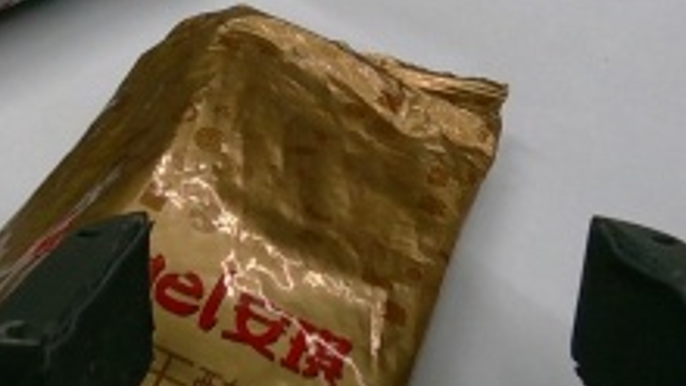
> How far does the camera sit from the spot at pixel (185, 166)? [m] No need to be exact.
0.13 m
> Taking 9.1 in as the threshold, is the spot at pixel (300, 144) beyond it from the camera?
no
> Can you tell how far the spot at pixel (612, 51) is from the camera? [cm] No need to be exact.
22 cm
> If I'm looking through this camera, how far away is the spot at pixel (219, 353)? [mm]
112 mm
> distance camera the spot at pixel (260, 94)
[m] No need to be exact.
0.15 m
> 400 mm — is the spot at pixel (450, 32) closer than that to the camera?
yes
